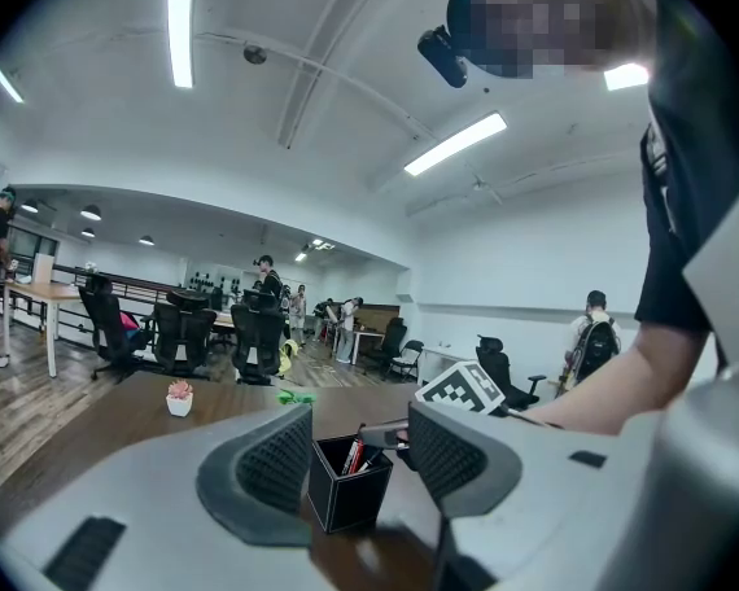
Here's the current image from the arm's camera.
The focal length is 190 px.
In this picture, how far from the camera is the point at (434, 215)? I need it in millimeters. 3559 millimeters
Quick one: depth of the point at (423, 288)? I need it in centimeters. 361.5 centimeters
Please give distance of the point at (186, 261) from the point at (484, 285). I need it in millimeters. 5980 millimeters
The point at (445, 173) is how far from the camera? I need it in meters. 2.591 meters
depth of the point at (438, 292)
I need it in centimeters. 331.5 centimeters
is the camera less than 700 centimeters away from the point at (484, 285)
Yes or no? yes
